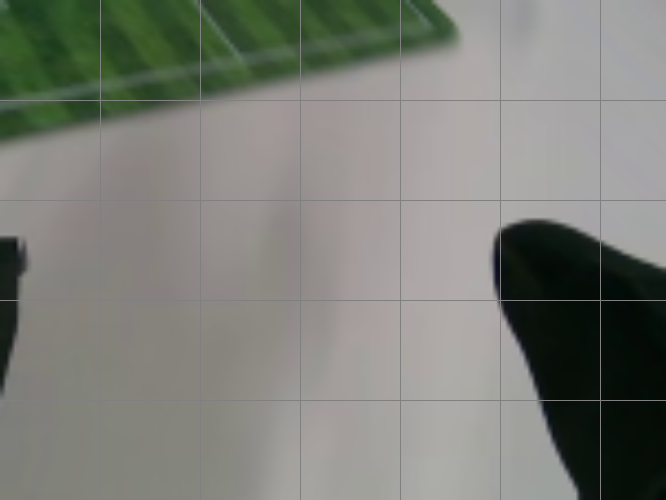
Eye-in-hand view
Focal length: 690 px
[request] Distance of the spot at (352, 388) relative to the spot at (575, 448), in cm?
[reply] Approximately 10.7 centimeters
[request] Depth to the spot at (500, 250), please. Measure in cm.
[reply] Approximately 10.0 centimeters
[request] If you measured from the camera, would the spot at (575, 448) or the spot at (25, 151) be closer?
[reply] The spot at (575, 448)
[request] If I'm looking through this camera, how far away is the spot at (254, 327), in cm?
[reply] Approximately 19.3 centimeters
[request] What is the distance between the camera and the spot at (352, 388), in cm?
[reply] Approximately 19.3 centimeters
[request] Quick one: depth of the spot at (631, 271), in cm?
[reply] Approximately 8.2 centimeters
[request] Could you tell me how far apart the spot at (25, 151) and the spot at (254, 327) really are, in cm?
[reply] Approximately 8.8 centimeters
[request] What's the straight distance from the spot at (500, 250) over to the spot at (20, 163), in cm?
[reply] Approximately 15.3 centimeters
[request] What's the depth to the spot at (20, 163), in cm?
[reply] Approximately 19.6 centimeters
